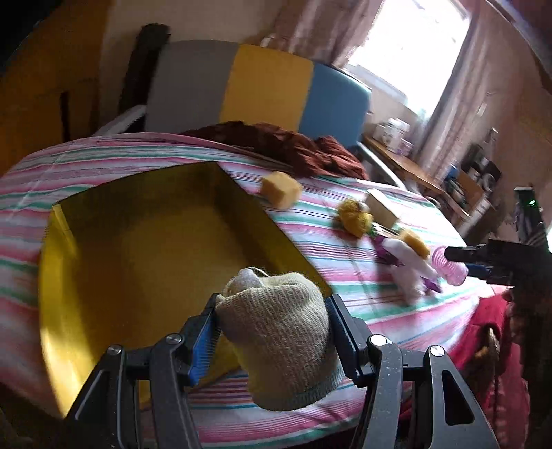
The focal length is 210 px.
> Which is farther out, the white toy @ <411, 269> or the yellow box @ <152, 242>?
The white toy, I'd say.
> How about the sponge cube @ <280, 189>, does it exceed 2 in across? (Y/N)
Y
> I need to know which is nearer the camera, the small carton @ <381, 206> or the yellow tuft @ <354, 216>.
the yellow tuft
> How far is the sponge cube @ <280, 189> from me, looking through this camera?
It's 34.2 cm away.
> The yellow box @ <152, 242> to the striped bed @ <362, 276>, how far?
Close to 30.7 cm.
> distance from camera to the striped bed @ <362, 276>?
30.6 cm, roughly.
